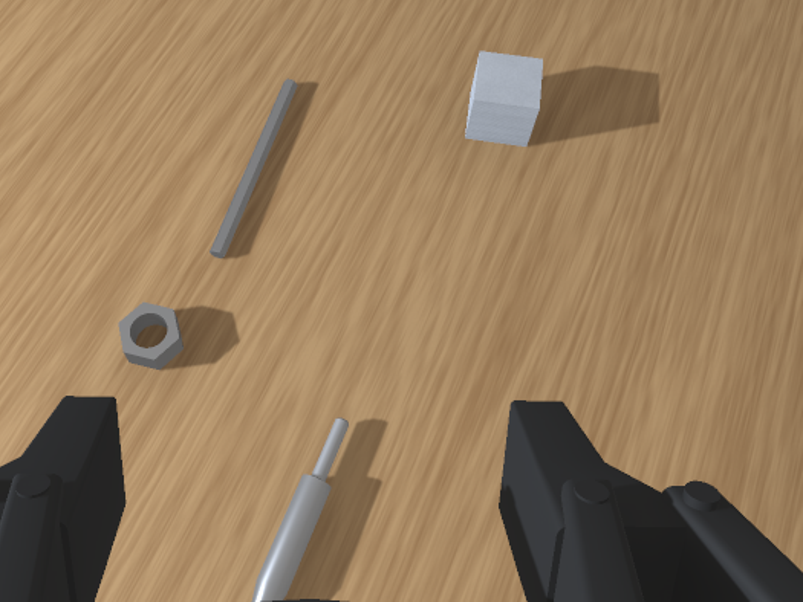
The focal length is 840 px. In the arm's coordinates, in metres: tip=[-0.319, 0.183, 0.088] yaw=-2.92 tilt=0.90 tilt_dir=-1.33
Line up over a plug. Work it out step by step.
Plug: pixel (299, 523)
Going straight down, the gripper lands at: (319, 539)
Offset right in the image ≈ -0.005 m
Offset up in the image ≈ 0.002 m
Image right, in the arm's axes = (cos(yaw), sin(yaw)) = (cos(-2.92), sin(-2.92)) = (-0.976, -0.220)
Image up, in the arm's axes = (-sin(yaw), cos(yaw)) = (0.220, -0.976)
Move = offset right * image right + offset up * image up = -0.005 * (-0.976, -0.220) + 0.002 * (0.220, -0.976) = (0.005, -0.001) m
Goal = tip + move = (-0.319, 0.183) + (0.005, -0.001) = (-0.314, 0.182) m
Length of the move = sqrt(0.005^2 + (-0.001)^2) = 0.005 m
Lined up to begin with (within 0.02 m)? 0.005 < 0.02, so yes
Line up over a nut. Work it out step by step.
Nut: pixel (138, 324)
Going straight down, the gripper lands at: (319, 539)
Offset right in the image ≈ -0.053 m
Offset up in the image ≈ 0.058 m
Image right, in the arm's axes = (cos(yaw), sin(yaw)) = (cos(-2.92), sin(-2.92)) = (-0.976, -0.220)
Image up, in the arm's axes = (-sin(yaw), cos(yaw)) = (0.220, -0.976)
Move = offset right * image right + offset up * image up = -0.053 * (-0.976, -0.220) + 0.058 * (0.220, -0.976) = (0.064, -0.045) m
Goal = tip + move = (-0.319, 0.183) + (0.064, -0.045) = (-0.255, 0.138) m
Length of the move = sqrt(0.064^2 + (-0.045)^2) = 0.078 m
Lined up to begin with (within 0.02 m)? 0.078 >= 0.02, so no
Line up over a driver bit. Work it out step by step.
Driver bit: pixel (253, 170)
Going straight down, the gripper lands at: (319, 539)
Offset right in the image ≈ -0.022 m
Offset up in the image ≈ 0.113 m
Image right, in the arm's axes = (cos(yaw), sin(yaw)) = (cos(-2.92), sin(-2.92)) = (-0.976, -0.220)
Image up, in the arm's axes = (-sin(yaw), cos(yaw)) = (0.220, -0.976)
Move = offset right * image right + offset up * image up = -0.022 * (-0.976, -0.220) + 0.113 * (0.220, -0.976) = (0.046, -0.105) m
Goal = tip + move = (-0.319, 0.183) + (0.046, -0.105) = (-0.273, 0.078) m
Length of the move = sqrt(0.046^2 + (-0.105)^2) = 0.115 m
Lined up to begin with (within 0.02 m)? 0.115 >= 0.02, so no
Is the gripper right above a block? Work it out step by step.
Block: pixel (503, 98)
Going straight down, the gripper lands at: (319, 539)
Offset right in the image ≈ 0.058 m
Offset up in the image ≈ 0.128 m
Image right, in the arm's axes = (cos(yaw), sin(yaw)) = (cos(-2.92), sin(-2.92)) = (-0.976, -0.220)
Image up, in the arm's axes = (-sin(yaw), cos(yaw)) = (0.220, -0.976)
Move = offset right * image right + offset up * image up = 0.058 * (-0.976, -0.220) + 0.128 * (0.220, -0.976) = (-0.028, -0.138) m
Goal = tip + move = (-0.319, 0.183) + (-0.028, -0.138) = (-0.347, 0.045) m
Length of the move = sqrt((-0.028)^2 + (-0.138)^2) = 0.141 m
Lined up (within 0.02 m)? 0.141 >= 0.02, so no
